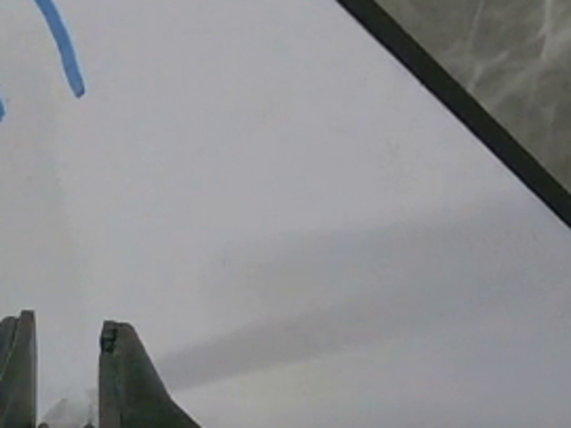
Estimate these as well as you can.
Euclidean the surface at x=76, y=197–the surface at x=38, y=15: 3.9cm
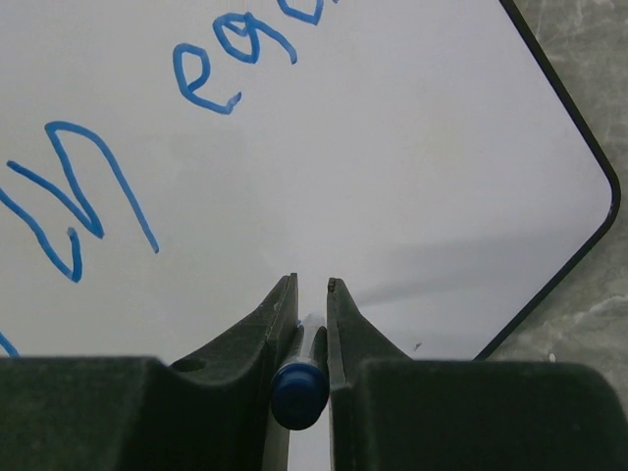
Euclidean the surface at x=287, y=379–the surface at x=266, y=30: 15.6cm
